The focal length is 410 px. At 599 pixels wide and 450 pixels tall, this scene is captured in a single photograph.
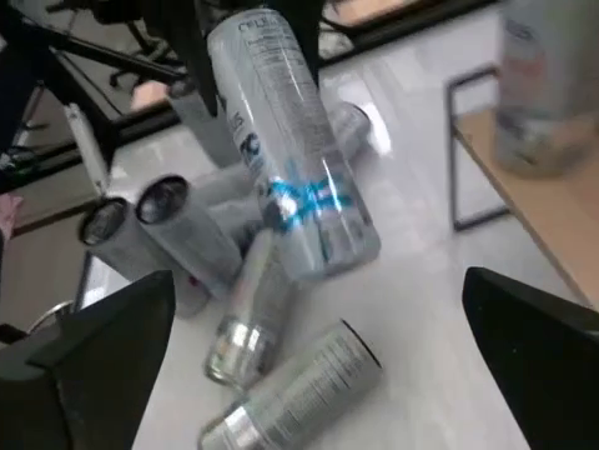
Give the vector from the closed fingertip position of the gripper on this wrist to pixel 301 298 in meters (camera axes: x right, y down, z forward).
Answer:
(-0.004, 0.059, 0.320)

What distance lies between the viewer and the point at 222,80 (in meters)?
0.216

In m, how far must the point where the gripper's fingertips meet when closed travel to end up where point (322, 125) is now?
0.124

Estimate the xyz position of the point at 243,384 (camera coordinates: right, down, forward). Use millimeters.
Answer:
(-47, 133, 337)

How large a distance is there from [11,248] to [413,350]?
7.199 feet

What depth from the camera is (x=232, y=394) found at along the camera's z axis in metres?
0.386

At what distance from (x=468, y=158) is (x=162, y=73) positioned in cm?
46.0

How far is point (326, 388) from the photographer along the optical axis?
1.036 ft

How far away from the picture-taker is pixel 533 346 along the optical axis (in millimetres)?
83

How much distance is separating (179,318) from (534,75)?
0.403m

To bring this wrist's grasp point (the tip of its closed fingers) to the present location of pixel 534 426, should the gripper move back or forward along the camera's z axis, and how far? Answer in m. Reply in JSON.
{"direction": "back", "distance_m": 0.026}

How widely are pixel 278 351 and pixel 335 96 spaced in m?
0.386

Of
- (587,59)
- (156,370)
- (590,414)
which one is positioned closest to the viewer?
(590,414)

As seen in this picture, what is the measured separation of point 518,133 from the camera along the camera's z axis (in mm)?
239

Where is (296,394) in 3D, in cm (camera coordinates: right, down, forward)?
(-0.3, 13.1, 31.4)

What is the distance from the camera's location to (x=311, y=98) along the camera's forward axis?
212 mm

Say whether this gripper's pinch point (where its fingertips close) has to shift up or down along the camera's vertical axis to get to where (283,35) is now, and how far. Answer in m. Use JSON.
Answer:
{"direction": "up", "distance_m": 0.119}

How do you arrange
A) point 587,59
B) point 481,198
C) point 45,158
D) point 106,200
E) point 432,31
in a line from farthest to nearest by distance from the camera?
point 45,158
point 432,31
point 481,198
point 106,200
point 587,59

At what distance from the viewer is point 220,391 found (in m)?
0.397

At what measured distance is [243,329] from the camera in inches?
14.45

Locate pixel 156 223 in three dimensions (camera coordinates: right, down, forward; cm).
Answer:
(-12.0, -0.2, 33.4)

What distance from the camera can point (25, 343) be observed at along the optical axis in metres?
0.065

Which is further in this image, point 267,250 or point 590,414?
point 267,250

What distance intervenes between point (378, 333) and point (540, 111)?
237mm

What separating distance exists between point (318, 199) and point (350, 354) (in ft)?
0.546

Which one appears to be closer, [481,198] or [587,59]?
[587,59]

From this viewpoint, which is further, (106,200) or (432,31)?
(432,31)
